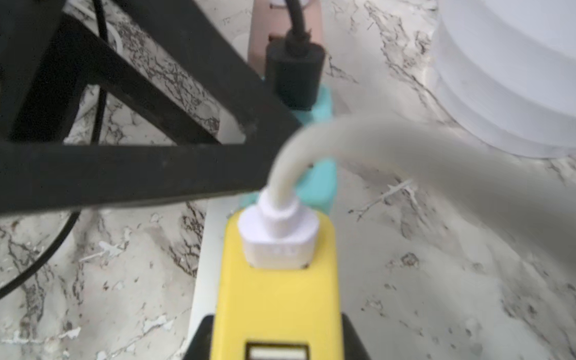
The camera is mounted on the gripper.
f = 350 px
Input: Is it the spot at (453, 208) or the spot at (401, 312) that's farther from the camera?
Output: spot at (453, 208)
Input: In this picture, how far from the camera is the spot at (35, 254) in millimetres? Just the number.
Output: 147
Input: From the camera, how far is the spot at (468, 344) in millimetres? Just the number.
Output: 145
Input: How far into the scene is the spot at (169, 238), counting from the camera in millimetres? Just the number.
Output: 154
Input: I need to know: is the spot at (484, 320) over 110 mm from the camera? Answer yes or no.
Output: Yes
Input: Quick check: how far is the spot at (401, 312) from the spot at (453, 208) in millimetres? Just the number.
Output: 54
